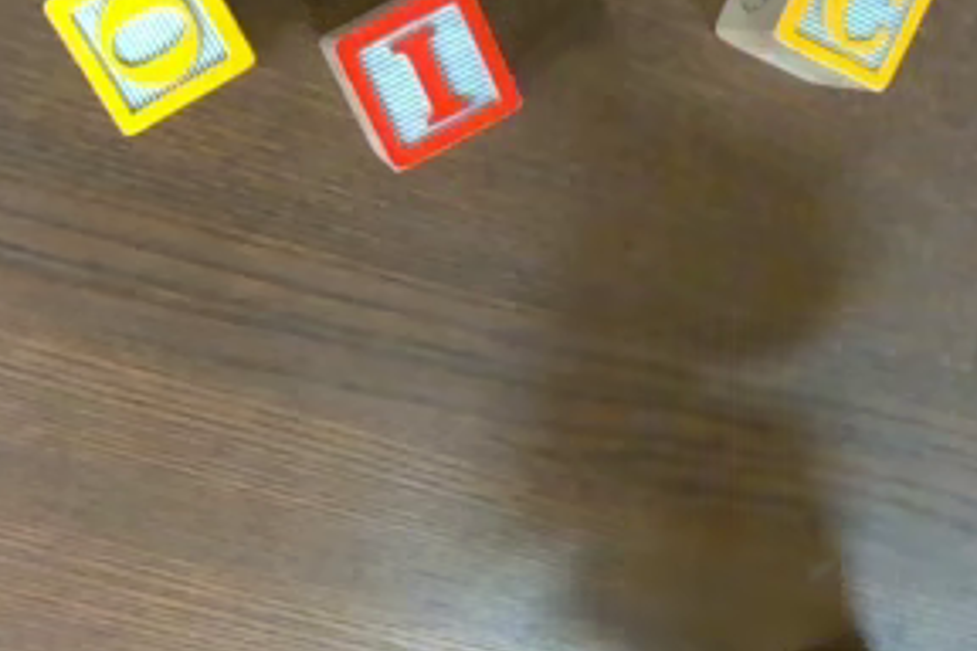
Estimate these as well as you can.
Prompt: would the adjacent red-lettered cube at (418, 62) be more than 50 millimetres across
Response: no

Prompt: Along the viewing direction, how far away is the adjacent red-lettered cube at (418, 62)? Use mm. Roughly is fine. Don't use digits.
Response: two hundred twenty millimetres

